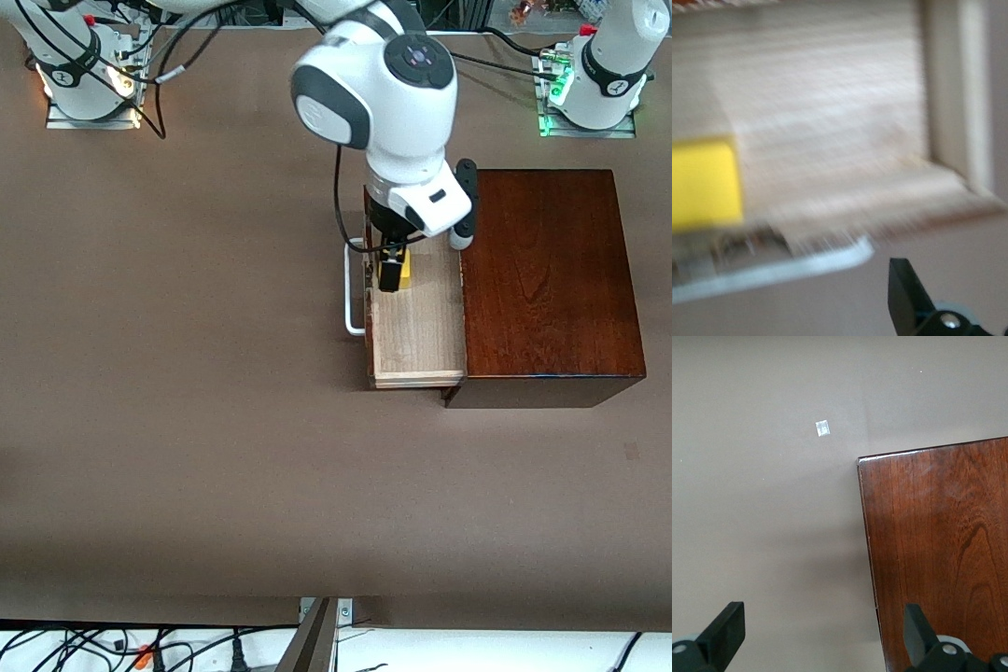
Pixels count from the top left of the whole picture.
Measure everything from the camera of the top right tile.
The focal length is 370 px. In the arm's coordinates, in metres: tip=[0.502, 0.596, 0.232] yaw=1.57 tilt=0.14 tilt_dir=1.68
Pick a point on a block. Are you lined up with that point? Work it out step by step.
Block: pixel (695, 182)
Spot straight below the gripper: (771, 206)
Error right in the picture ≈ -0.046 m
Error up in the picture ≈ 0.025 m
Picture right, in the arm's axes = (cos(yaw), sin(yaw)) = (cos(1.57), sin(1.57)) = (0.001, 1.000)
Picture up, in the arm's axes = (-sin(yaw), cos(yaw)) = (-1.000, 0.001)
Move = error right × picture right + error up × picture up = -0.046 × (0.001, 1.000) + 0.025 × (-1.000, 0.001) = (-0.025, -0.046) m
New position = tip + move = (0.502, 0.596) + (-0.025, -0.046) = (0.477, 0.550) m
Distance to move = √((-0.025)² + (-0.046)²) = 0.052 m
Lined up (within 0.02 m)? 0.052 ≥ 0.02, so no
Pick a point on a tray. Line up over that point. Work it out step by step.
Tray: pixel (825, 121)
Spot straight below the gripper: (771, 206)
Error right in the picture ≈ 0.043 m
Error up in the picture ≈ 0.055 m
Picture right, in the arm's axes = (cos(yaw), sin(yaw)) = (cos(1.57), sin(1.57)) = (0.001, 1.000)
Picture up, in the arm's axes = (-sin(yaw), cos(yaw)) = (-1.000, 0.001)
Move = error right × picture right + error up × picture up = 0.043 × (0.001, 1.000) + 0.055 × (-1.000, 0.001) = (-0.055, 0.043) m
New position = tip + move = (0.502, 0.596) + (-0.055, 0.043) = (0.447, 0.639) m
Distance to move = √((-0.055)² + 0.043²) = 0.070 m
Lined up to begin with (within 0.02 m)? 0.070 ≥ 0.02, so no
